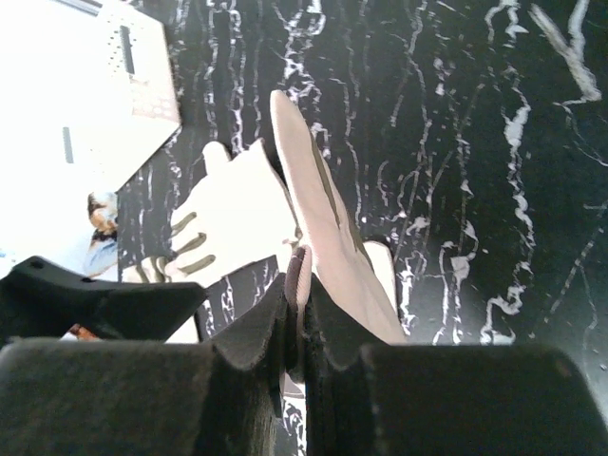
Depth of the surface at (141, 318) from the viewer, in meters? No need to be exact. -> I'd estimate 0.23 meters.
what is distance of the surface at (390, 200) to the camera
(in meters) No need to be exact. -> It's about 0.33 meters away.
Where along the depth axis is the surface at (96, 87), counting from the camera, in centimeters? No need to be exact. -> Roughly 72 centimeters from the viewpoint.
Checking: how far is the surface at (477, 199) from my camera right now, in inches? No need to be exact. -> I'd say 11 inches.
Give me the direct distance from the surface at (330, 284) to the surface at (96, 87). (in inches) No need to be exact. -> Close to 30 inches.
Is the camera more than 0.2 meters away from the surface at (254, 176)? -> yes
